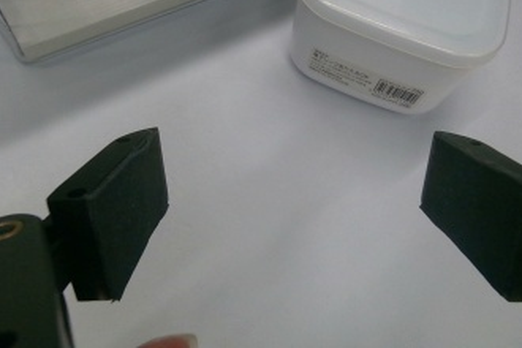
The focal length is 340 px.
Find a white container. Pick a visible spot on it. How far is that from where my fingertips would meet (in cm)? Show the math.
Where the fingertips would meet: at (302, 164), depth ≈ 11.2 cm
White container: at (399, 27), depth ≈ 16.8 cm
Forward = object depth - fingertip depth = 16.8 - 11.2 = 5.6 cm
Right of the fingertips ≈ 5.2 cm
Down from the fingertips ≈ -6.6 cm
Straight-line distance = sqrt(forward^2 + right^2 + down^2) = sqrt(5.6^2 + 5.2^2 + (-6.6)^2) = 10.1 cm
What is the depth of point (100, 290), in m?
0.075
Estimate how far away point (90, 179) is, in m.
0.075
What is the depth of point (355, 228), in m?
0.187
